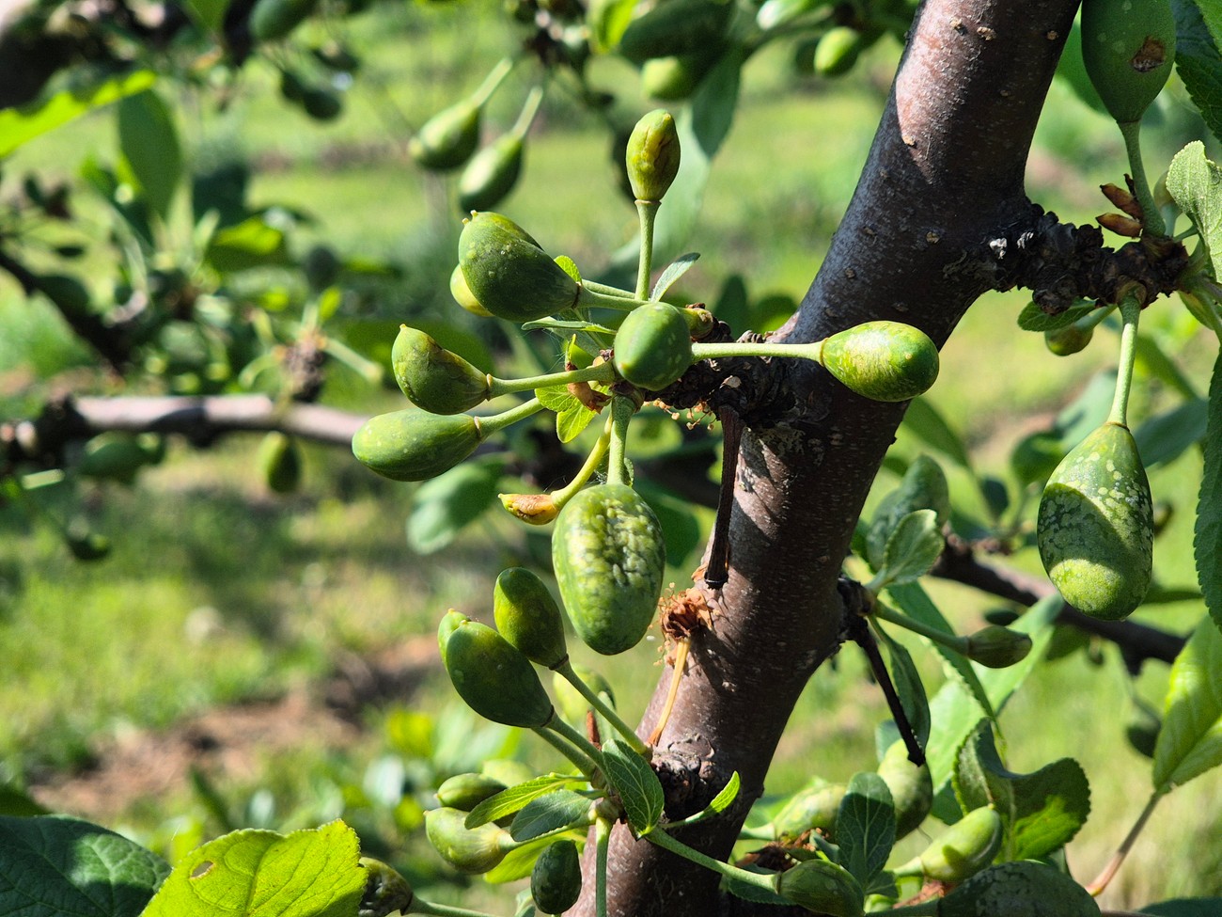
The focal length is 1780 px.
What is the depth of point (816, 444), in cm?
19.7
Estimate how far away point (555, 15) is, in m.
0.341
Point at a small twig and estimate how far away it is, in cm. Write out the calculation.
Pixel: (724, 499)
Edge pixels: (715, 588), (732, 408)
Size in pixels = sqrt((732 - 715)^2 + (588 - 408)^2) = 181 px
Actual size ≈ 2.0 cm
Depth = focal length * actual size / size in pixels = 1780 * 2.0 / 181 = 19.7 cm
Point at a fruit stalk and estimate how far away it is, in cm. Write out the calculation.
Pixel: (1125, 358)
Edge pixels: (1120, 424), (1133, 292)
Size in pixels = sqrt((1133 - 1120)^2 + (424 - 292)^2) = 133 px
Actual size ≈ 1.4 cm
Depth = focal length * actual size / size in pixels = 1780 * 1.4 / 133 = 18.7 cm
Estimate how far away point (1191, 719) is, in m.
0.244
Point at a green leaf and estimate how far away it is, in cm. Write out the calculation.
Pixel: (994, 687)
Edge pixels: (929, 768), (1058, 597)
Size in pixels = sqrt((1058 - 929)^2 + (768 - 597)^2) = 214 px
Actual size ≈ 3.2 cm
Depth = focal length * actual size / size in pixels = 1780 * 3.2 / 214 = 26.6 cm
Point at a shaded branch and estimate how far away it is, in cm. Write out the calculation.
Pixel: (1040, 588)
Edge pixels: (942, 557), (1174, 656)
Size in pixels = sqrt((1174 - 942)^2 + (656 - 557)^2) = 252 px
Actual size ≈ 4.5 cm
Depth = focal length * actual size / size in pixels = 1780 * 4.5 / 252 = 31.8 cm
